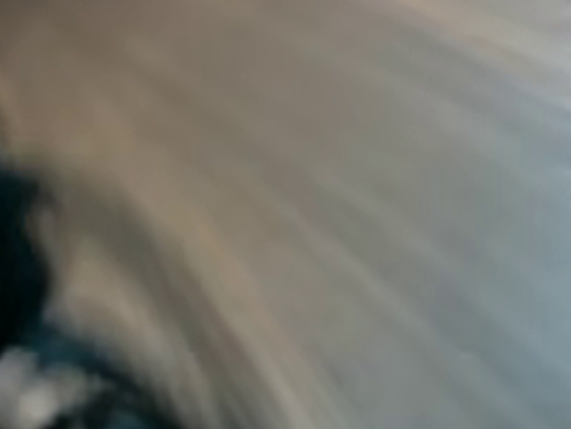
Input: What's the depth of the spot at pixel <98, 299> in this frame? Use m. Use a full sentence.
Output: The spot at pixel <98, 299> sits 0.468 meters from the camera.
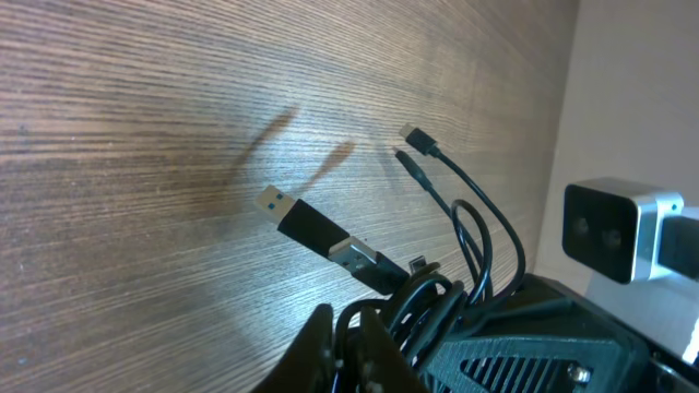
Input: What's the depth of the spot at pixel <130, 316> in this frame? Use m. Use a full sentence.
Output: The spot at pixel <130, 316> sits 0.158 meters from the camera.
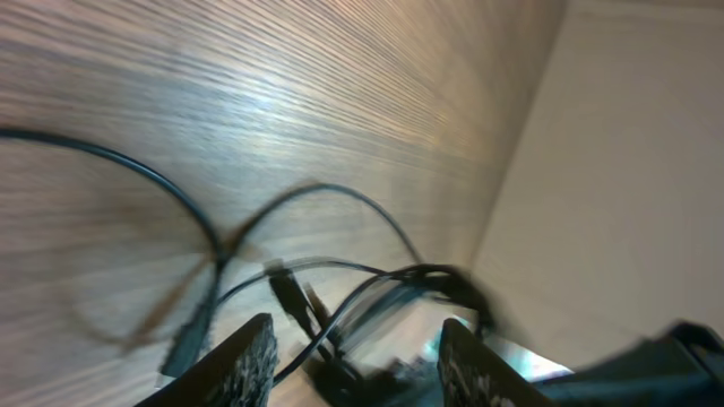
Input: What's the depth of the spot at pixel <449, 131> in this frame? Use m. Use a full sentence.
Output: The spot at pixel <449, 131> sits 0.425 meters from the camera.
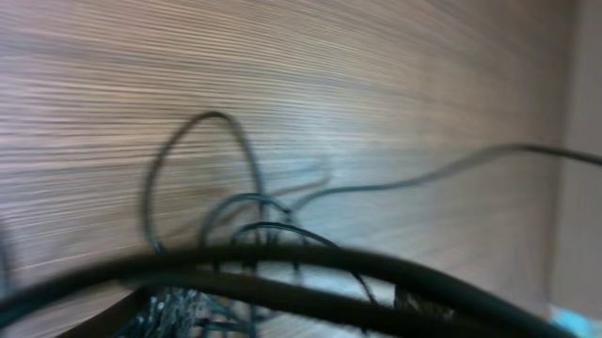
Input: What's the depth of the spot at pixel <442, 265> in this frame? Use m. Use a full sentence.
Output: The spot at pixel <442, 265> sits 0.384 meters from the camera.
